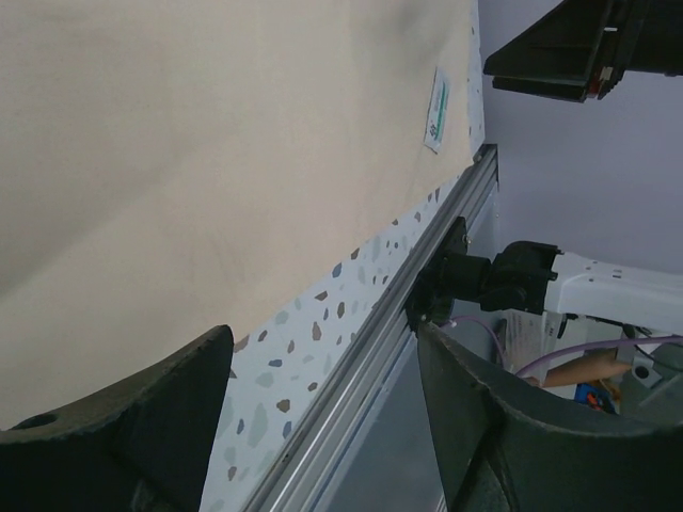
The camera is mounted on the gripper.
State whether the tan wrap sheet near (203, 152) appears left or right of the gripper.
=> Left
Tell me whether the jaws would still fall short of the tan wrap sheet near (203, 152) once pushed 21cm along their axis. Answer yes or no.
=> No
